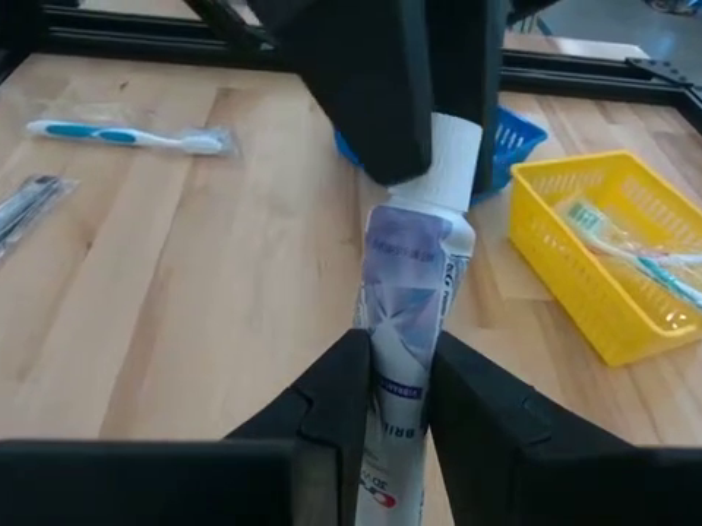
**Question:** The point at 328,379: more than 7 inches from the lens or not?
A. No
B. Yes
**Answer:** A

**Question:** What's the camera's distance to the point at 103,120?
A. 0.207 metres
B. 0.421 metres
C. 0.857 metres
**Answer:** B

